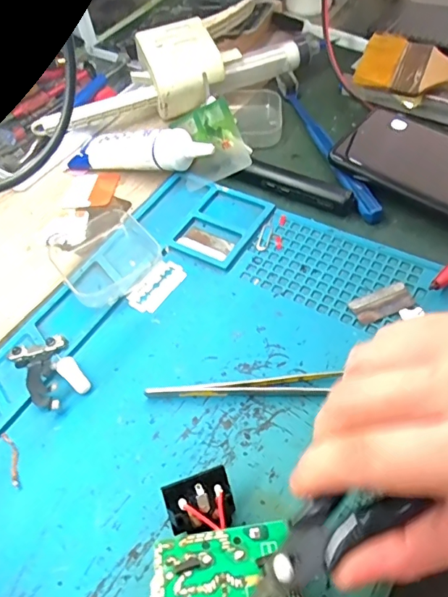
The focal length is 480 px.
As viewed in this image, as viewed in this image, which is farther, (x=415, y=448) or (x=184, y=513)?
(x=184, y=513)

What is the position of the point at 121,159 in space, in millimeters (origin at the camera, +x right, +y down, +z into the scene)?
(-80, -109, 386)

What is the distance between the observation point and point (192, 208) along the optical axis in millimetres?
359

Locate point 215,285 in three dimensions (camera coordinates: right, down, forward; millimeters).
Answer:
(-6, -8, 317)

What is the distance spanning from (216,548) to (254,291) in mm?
158

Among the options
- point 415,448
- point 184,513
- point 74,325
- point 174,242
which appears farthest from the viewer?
point 174,242

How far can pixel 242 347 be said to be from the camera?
28.5 centimetres

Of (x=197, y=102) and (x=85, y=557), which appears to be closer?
(x=85, y=557)

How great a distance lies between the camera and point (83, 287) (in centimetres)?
32.1

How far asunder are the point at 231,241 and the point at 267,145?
0.368ft

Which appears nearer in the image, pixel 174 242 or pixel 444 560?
pixel 444 560

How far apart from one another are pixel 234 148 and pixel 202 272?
4.48 inches

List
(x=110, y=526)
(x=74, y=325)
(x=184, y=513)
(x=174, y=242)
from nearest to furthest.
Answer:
(x=184, y=513), (x=110, y=526), (x=74, y=325), (x=174, y=242)

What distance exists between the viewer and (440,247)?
0.33 metres

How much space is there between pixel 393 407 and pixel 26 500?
18.6cm

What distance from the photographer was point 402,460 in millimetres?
159

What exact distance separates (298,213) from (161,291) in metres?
0.12

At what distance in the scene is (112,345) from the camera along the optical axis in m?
0.29

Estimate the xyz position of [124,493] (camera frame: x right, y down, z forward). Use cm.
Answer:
(-5.0, 9.8, 24.0)

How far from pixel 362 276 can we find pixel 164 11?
1.367 feet

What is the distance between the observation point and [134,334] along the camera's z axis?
11.78 inches

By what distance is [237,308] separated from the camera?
302 millimetres

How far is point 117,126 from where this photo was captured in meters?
0.45
